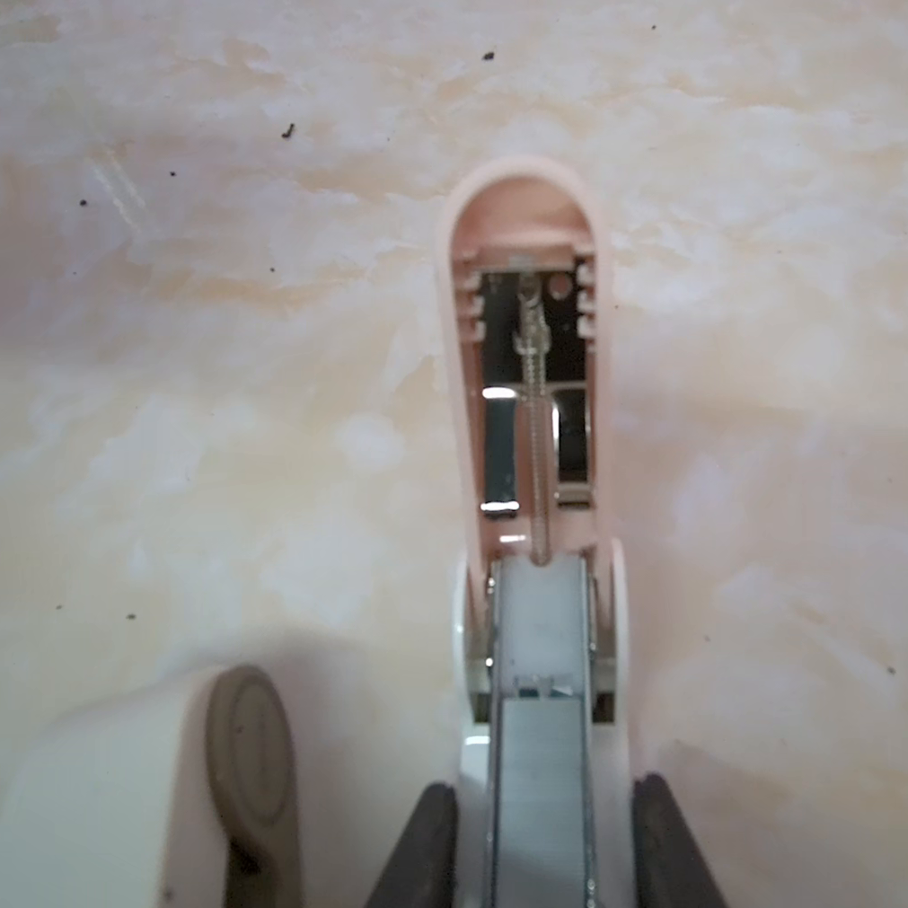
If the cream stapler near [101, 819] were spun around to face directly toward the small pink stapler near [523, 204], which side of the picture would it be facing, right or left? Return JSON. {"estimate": "right"}
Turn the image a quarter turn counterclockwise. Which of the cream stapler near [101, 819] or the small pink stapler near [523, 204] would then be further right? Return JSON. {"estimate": "the cream stapler"}
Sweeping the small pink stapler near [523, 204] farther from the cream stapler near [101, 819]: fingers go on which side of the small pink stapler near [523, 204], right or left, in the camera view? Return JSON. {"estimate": "left"}
